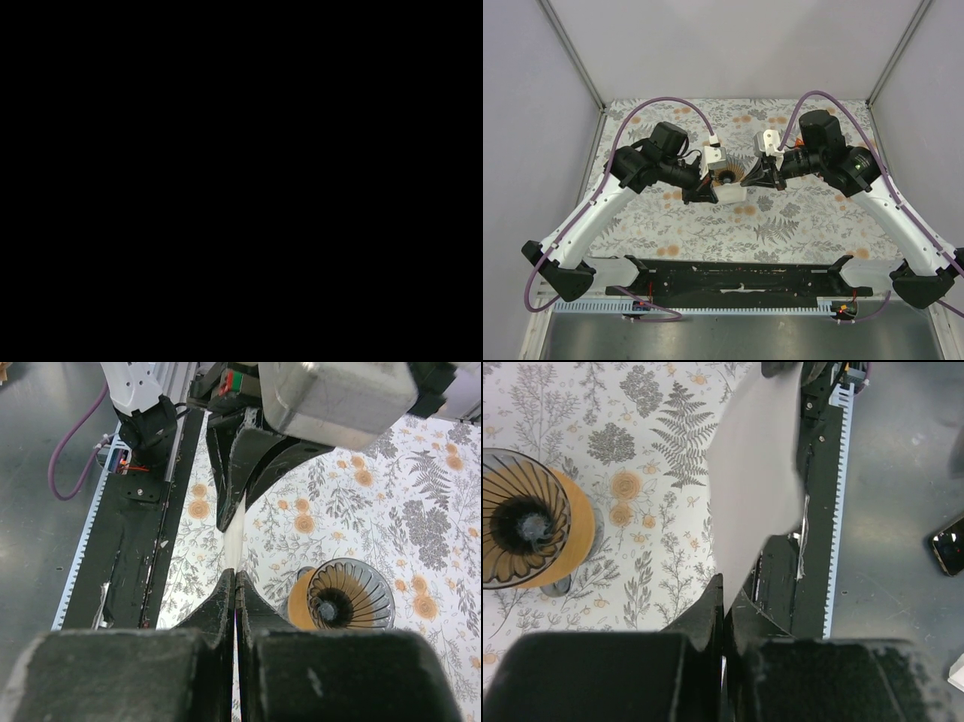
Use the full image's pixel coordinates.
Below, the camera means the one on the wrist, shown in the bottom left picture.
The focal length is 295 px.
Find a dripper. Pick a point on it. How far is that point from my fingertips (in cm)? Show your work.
Where the fingertips would meet: pixel (234, 577), depth ≈ 14.9 cm
Dripper: pixel (347, 596), depth ≈ 40.4 cm
Forward = object depth − fingertip depth = 40.4 − 14.9 = 25.5 cm
Right of the fingertips ≈ 15.1 cm
Down from the fingertips ≈ 5.6 cm
Distance = √(forward² + right² + down²) = √(25.5² + 15.1² + 5.6²) = 30.2 cm
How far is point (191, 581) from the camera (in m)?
0.500
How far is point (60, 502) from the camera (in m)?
0.520
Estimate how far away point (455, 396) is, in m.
0.737
